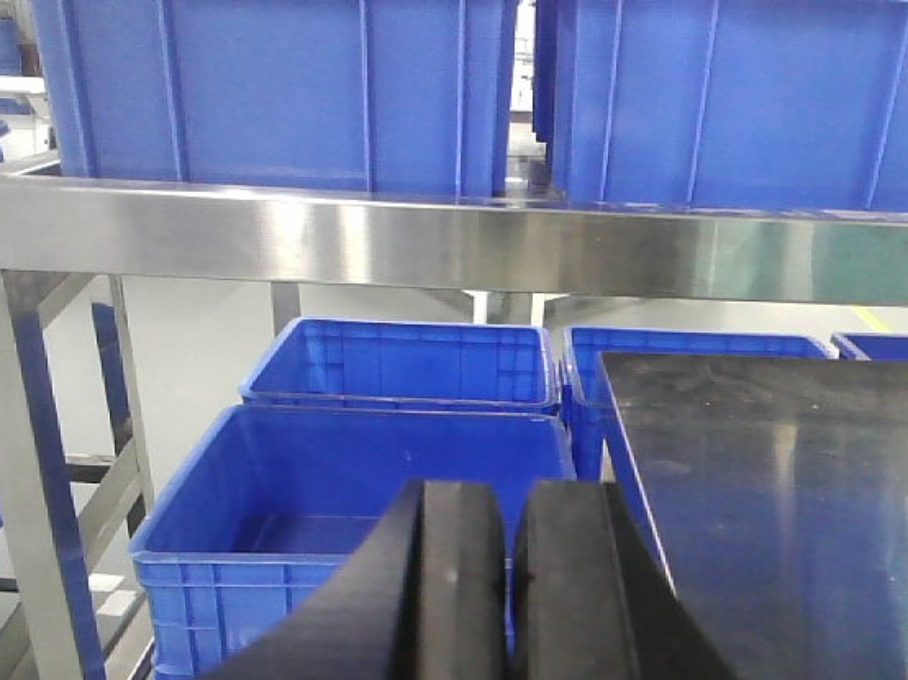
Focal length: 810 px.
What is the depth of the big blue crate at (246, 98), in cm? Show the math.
Physical size ≈ 32.0 cm
Edge pixels: (51, 98), (508, 98)
Apparent size = 508 − 51 = 457 px
Distance from the camera = focal length × physical size ÷ apparent size = 810 × 32.0 ÷ 457 = 56.7 cm
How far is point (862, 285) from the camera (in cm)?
56.4
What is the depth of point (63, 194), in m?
0.54
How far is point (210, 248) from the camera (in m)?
0.55
